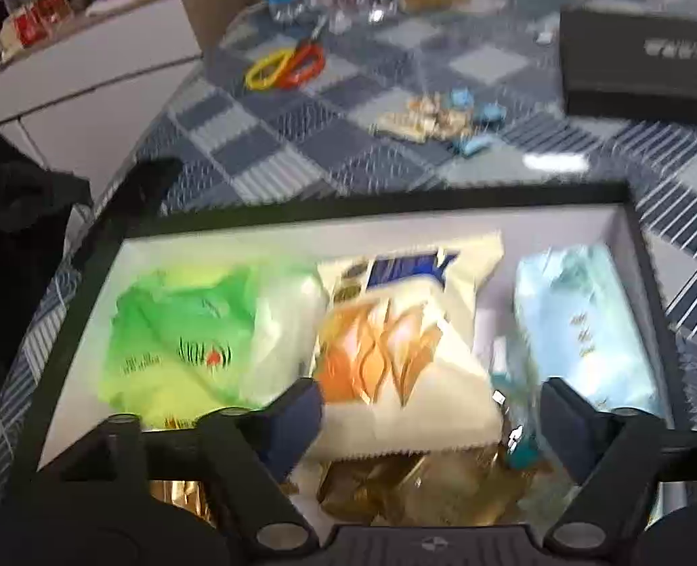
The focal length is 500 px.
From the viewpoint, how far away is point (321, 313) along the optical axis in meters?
0.292

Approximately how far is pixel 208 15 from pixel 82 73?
0.333 metres

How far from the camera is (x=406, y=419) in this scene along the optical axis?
0.208 meters

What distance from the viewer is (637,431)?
0.079 metres

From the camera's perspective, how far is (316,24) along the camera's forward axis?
710mm

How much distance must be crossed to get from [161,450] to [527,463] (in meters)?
0.185

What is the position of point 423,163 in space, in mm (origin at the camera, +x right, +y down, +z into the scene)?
(65, -107, 442)

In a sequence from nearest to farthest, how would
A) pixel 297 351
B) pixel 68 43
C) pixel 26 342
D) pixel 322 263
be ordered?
1. pixel 297 351
2. pixel 322 263
3. pixel 26 342
4. pixel 68 43

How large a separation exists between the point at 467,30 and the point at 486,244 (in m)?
0.462

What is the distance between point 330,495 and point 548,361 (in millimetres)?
123

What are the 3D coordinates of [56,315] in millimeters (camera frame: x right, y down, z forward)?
(-296, 34, 448)

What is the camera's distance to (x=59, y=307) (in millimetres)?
454

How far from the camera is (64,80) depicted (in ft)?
3.159

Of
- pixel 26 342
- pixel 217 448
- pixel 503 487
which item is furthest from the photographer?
pixel 26 342

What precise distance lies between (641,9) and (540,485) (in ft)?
2.237

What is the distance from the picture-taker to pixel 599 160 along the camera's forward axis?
0.393 m

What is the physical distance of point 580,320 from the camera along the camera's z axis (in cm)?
20.6

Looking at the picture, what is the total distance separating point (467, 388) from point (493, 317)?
0.252ft

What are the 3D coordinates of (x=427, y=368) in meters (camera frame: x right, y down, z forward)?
(0.034, 0.037, 0.215)

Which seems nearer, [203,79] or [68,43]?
[203,79]

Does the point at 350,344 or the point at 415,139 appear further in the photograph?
the point at 415,139

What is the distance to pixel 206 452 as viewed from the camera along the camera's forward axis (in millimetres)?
83

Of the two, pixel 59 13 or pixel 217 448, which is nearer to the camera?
pixel 217 448
